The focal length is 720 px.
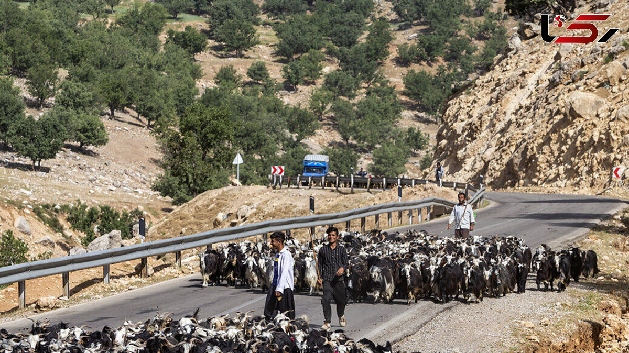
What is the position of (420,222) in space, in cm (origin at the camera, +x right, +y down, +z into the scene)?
(474, 207, 3219)

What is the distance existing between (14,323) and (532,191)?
4160cm

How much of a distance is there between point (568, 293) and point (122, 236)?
38049 mm

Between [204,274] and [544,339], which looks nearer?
[544,339]

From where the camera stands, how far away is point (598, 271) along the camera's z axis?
811 inches

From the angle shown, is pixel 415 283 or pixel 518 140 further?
pixel 518 140

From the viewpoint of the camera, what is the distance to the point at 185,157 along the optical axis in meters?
51.8

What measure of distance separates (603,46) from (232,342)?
170 ft

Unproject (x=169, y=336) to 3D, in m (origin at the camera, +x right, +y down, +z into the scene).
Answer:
(-2.12, 2.33, 10.48)

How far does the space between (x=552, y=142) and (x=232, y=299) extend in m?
40.2

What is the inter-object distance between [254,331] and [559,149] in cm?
4451

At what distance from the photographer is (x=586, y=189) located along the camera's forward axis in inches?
1845

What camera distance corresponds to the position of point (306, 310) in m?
15.4

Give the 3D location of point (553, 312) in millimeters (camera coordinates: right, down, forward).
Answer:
(5362, 3048, 16156)

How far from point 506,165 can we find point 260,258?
1655 inches

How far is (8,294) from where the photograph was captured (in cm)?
1831

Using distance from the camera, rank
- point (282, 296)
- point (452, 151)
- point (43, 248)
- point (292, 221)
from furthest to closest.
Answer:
point (452, 151) → point (43, 248) → point (292, 221) → point (282, 296)

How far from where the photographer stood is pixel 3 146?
73.6 metres

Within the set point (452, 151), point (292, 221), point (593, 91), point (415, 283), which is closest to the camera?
point (415, 283)

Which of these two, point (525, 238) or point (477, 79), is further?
point (477, 79)

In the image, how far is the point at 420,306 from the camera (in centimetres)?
1577

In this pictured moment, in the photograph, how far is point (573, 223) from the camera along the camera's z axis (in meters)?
30.8

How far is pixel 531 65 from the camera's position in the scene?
204 feet
